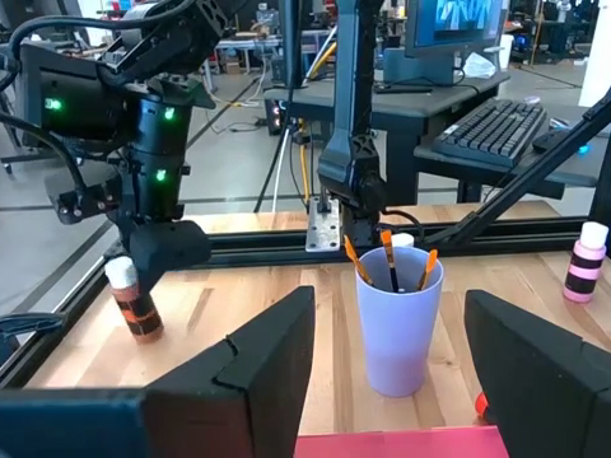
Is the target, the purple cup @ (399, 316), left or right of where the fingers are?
right
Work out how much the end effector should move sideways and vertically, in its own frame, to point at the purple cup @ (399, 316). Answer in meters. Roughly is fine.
right 0.03, then down 0.13
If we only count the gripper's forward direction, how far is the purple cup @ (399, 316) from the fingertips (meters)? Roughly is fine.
0.20
